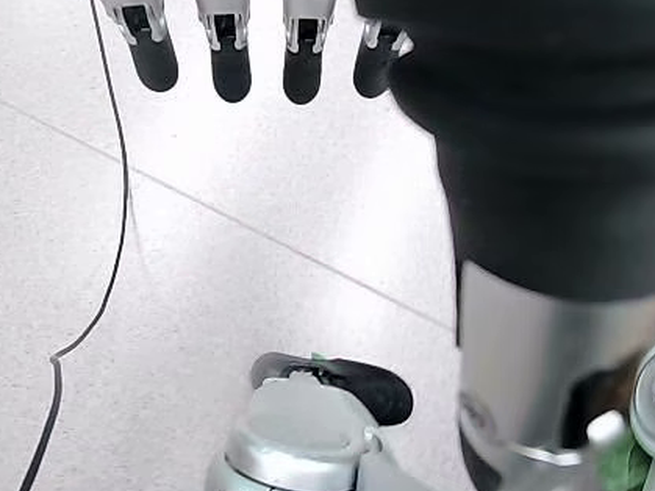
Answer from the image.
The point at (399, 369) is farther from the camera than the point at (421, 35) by 57.8 centimeters.
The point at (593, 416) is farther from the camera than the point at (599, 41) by 6.0 centimeters.
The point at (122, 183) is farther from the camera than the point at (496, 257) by 56.9 centimeters.
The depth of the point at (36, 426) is 60.8 centimeters.
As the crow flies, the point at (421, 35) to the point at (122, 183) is 67.3 centimeters.
